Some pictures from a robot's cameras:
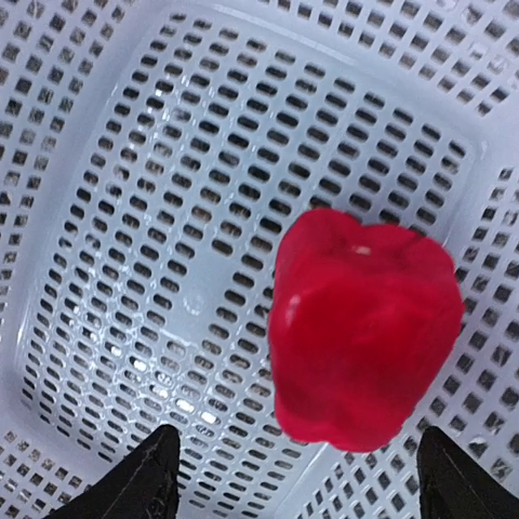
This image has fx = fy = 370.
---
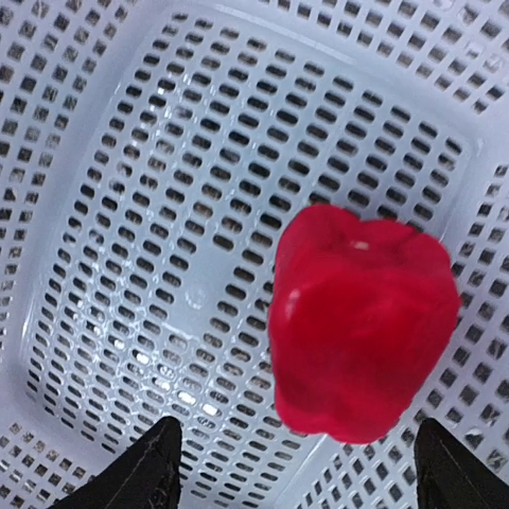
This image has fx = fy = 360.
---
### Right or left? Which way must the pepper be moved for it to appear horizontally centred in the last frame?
Left

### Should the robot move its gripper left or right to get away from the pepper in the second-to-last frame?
Left

